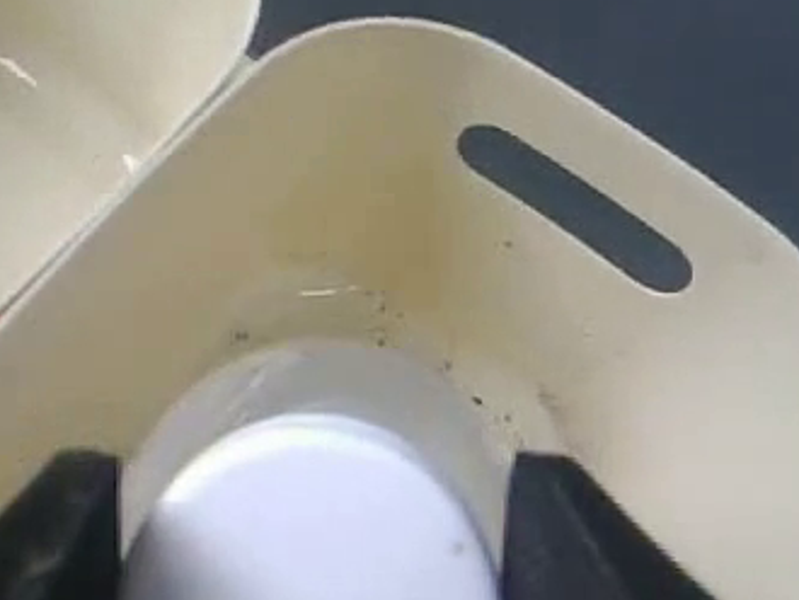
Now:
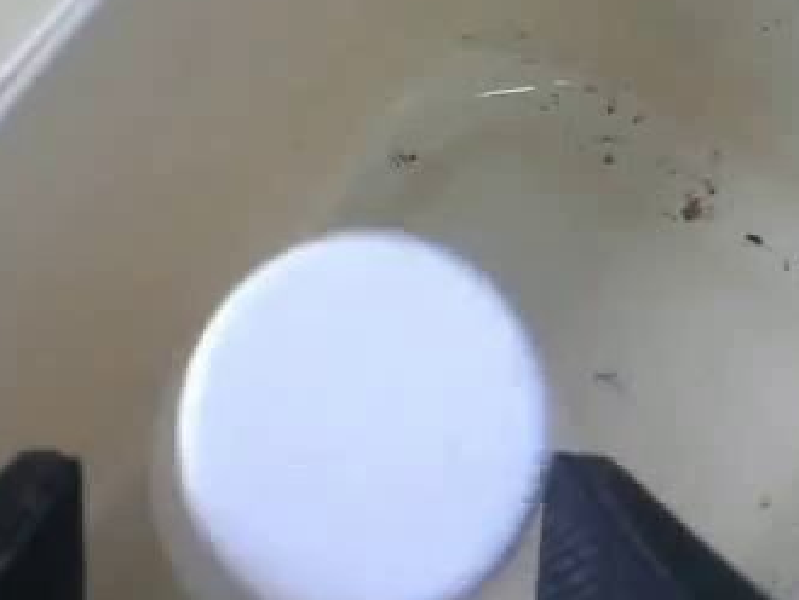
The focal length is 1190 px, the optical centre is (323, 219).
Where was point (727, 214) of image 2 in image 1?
[459, 382]
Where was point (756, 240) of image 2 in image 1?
[478, 401]
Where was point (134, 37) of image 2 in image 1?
[118, 233]
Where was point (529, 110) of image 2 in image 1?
[327, 306]
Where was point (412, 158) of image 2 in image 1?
[245, 336]
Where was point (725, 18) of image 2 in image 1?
[454, 249]
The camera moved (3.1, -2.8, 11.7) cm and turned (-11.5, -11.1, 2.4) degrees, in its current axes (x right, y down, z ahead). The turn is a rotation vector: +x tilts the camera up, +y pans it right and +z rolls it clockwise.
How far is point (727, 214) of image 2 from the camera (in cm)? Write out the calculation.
Same point in image 1: (459, 382)
Lens distortion: small
Without the rotation = (459, 382) rotated by (11.5, 11.1, -2.4) degrees = (702, 132)
Parallax in y = 132 - 214 = -82 px
Pixels from centre = 132 - 219 = -87 px
Depth = (focal length · move down - pixels from centre · move ahead) / parallax = (1190 · (-2.8) - (-87) · 11.7) / (-82) = (-3332 - (-1017.9)) / (-82) = -2314.1 / (-82) = 28.2 cm
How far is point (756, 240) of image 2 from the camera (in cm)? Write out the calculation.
Same point in image 1: (478, 401)
Lens distortion: small
Without the rotation = (478, 401) rotated by (11.5, 11.1, -2.4) degrees = (722, 151)
Parallax in y = 151 - 240 = -89 px
Pixels from centre = 151 - 219 = -68 px
Depth = (focal length · move down - pixels from centre · move ahead) / parallax = (1190 · (-2.8) - (-68) · 11.7) / (-89) = (-3332 - (-795.6)) / (-89) = -2536.4 / (-89) = 28.5 cm
